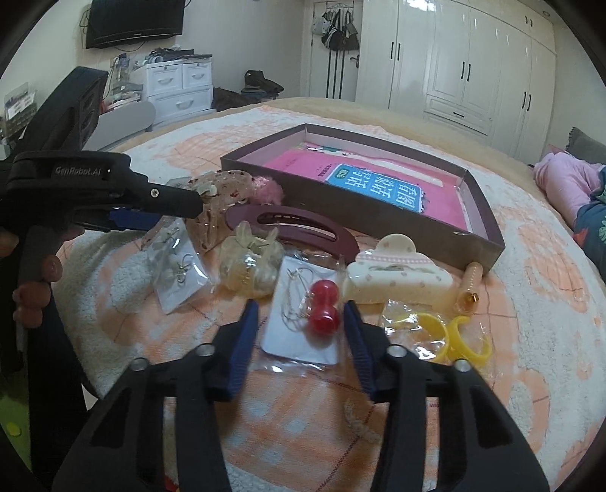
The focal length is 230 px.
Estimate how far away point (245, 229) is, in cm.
14.8
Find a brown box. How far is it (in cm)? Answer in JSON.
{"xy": [455, 246], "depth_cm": 16.9}
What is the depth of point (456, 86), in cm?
157.9
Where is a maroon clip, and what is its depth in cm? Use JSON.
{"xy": [297, 224], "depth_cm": 17.9}
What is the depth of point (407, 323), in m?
0.121
